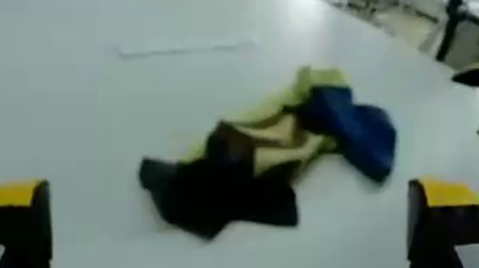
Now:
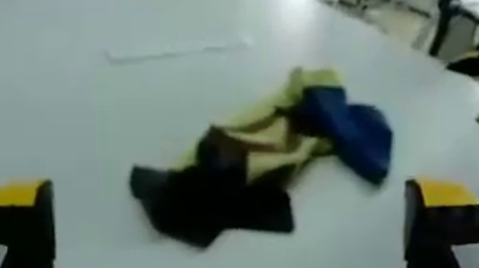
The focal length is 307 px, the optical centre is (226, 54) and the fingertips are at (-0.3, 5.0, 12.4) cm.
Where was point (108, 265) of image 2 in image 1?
[115, 254]
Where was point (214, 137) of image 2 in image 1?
[223, 132]
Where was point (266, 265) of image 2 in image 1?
[270, 258]
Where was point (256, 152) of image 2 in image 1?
[263, 147]
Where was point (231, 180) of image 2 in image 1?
[239, 174]
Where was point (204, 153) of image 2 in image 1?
[213, 147]
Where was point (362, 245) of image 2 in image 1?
[365, 242]
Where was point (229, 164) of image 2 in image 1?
[238, 158]
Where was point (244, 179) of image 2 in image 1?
[251, 172]
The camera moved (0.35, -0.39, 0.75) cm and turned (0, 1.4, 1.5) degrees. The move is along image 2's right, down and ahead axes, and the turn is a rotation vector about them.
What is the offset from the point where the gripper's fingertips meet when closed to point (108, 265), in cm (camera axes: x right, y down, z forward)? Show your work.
Match in image 1: (115, 254)
Lens distortion: too large to triangulate
Estimated depth ≈ 20.0 cm
Right of the camera ≈ -9.9 cm
Down from the camera ≈ 17.9 cm
Offset = (right, down, depth) - fingertips = (-9.9, 17.9, 20.0) - (-0.3, 5.0, 12.4) = (-9.6, 12.9, 7.6) cm
Is that point where the fingertips would close? no
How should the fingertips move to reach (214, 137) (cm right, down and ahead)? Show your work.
Match in image 1: (223, 132)
Lens distortion: small
Without the rotation = (223, 132) rotated by (0, -1.4, -1.5) degrees = (218, 132)
Disparity in y = 132 - 137 = -5 px, too small to triangulate
Estimated depth ≈ 30.3 cm
Right of the camera ≈ -1.2 cm
Down from the camera ≈ 8.4 cm
Offset = (right, down, depth) - fingertips = (-1.2, 8.4, 30.3) - (-0.3, 5.0, 12.4) = (-0.9, 3.4, 17.9) cm
Is that point where the fingertips would close? no
